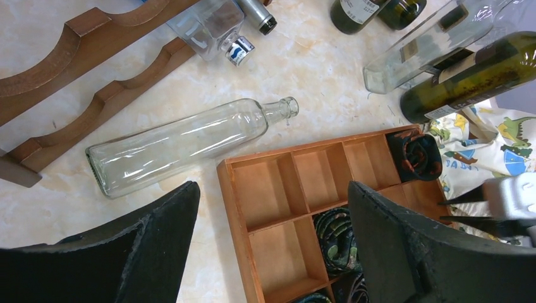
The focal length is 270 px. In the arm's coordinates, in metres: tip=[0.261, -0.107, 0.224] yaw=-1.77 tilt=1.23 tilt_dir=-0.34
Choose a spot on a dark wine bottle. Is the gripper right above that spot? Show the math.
Dark wine bottle: at (497, 69)
Spot straight below the gripper: (208, 219)
Offset right in the picture ≈ 0.363 m
Offset up in the picture ≈ 0.207 m
Picture right, in the arm's axes = (cos(yaw), sin(yaw)) = (cos(-1.77), sin(-1.77)) = (-0.198, -0.980)
Picture up, in the arm's axes = (-sin(yaw), cos(yaw)) = (0.980, -0.198)
Move = offset right × picture right + offset up × picture up = 0.363 × (-0.198, -0.980) + 0.207 × (0.980, -0.198) = (0.131, -0.397) m
New position = tip + move = (0.261, -0.107) + (0.131, -0.397) = (0.392, -0.504) m
Length of the move = √(0.131² + (-0.397)²) = 0.418 m
Lined up (within 0.02 m)? 0.418 ≥ 0.02, so no
